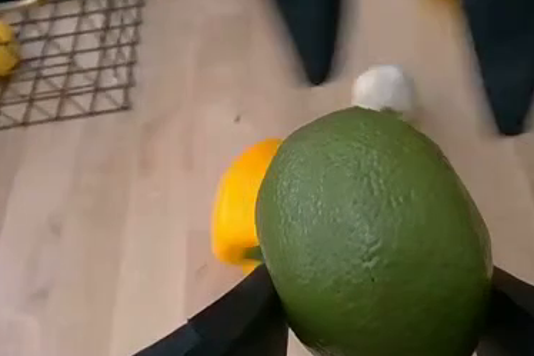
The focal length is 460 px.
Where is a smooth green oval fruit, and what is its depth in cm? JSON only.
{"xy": [373, 236], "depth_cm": 7.8}
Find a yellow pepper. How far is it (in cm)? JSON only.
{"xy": [234, 233], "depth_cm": 24.4}
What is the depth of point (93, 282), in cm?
30.8
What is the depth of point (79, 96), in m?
0.391
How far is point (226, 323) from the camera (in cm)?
7.5
